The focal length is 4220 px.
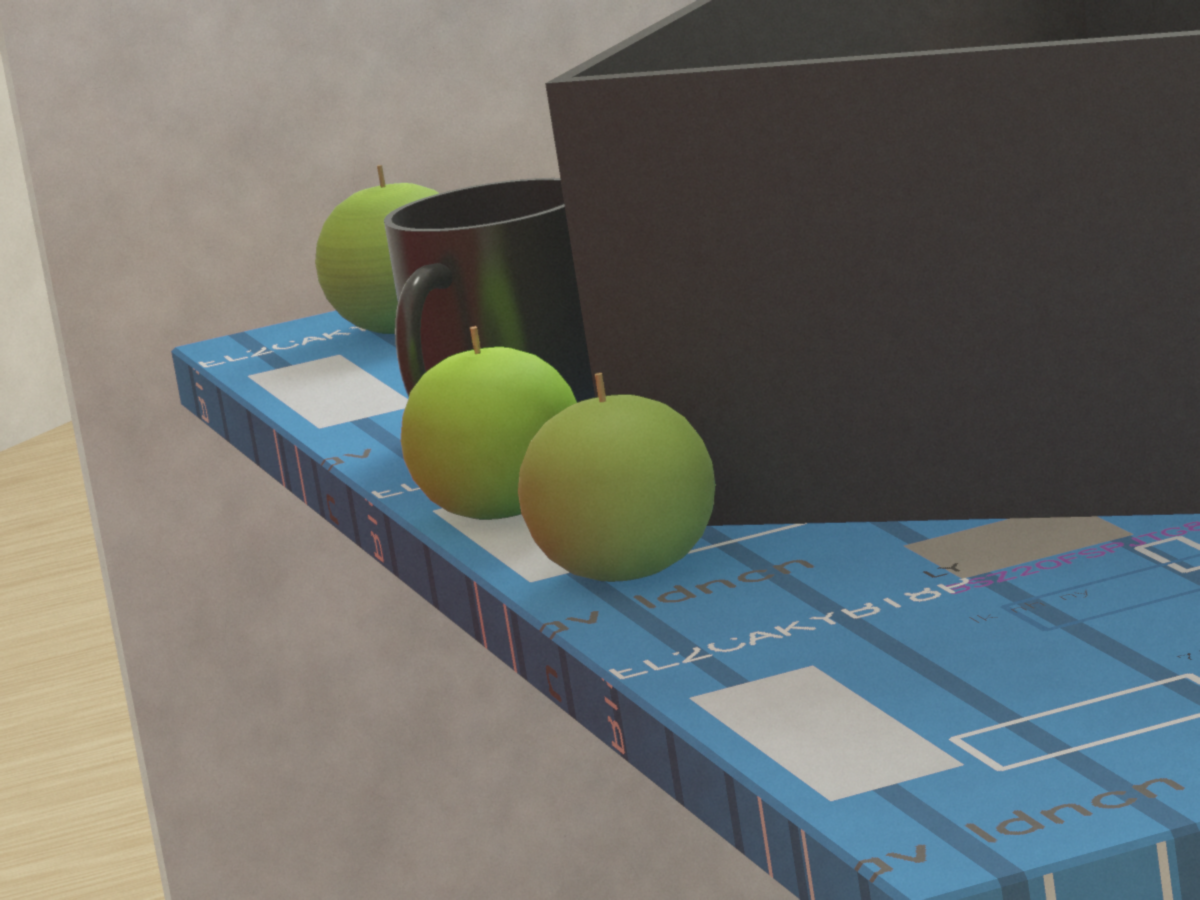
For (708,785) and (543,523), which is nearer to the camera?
(708,785)

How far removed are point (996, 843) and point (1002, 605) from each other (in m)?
0.219

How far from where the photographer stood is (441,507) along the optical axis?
5.270ft

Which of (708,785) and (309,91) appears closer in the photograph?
(708,785)

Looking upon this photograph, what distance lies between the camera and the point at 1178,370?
1.465 meters

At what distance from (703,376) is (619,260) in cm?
5.2

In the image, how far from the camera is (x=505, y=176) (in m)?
2.259

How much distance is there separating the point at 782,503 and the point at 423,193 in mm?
426

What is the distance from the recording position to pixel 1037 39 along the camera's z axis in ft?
6.564

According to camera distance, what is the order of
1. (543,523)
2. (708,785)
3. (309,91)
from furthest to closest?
1. (309,91)
2. (543,523)
3. (708,785)

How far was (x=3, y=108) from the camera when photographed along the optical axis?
5.091 m

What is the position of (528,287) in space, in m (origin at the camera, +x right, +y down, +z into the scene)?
(-0.028, -0.064, 1.673)

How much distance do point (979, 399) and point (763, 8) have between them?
0.869 ft

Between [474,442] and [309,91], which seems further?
[309,91]

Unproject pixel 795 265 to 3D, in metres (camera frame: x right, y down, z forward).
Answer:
(0.070, -0.066, 1.511)

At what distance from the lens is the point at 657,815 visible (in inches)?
93.05

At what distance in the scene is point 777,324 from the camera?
1.521 meters

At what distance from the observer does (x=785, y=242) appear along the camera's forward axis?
59.45 inches

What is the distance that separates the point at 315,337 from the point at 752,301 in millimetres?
471

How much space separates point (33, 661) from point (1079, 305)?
9.427 feet

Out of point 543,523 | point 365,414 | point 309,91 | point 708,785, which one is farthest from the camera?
point 309,91

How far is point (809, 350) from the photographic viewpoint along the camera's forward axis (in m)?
1.519

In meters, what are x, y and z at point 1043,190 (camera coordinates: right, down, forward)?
(0.154, -0.090, 1.465)
